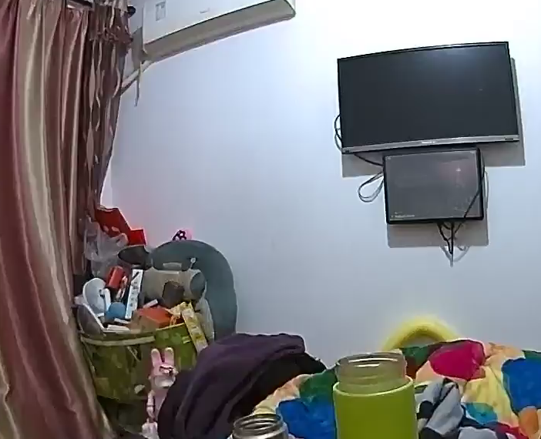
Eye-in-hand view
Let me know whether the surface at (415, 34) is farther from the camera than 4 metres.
No

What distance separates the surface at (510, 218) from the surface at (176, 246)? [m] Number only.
1.53

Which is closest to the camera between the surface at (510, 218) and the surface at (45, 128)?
surface at (510, 218)

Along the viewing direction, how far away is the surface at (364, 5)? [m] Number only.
2.06

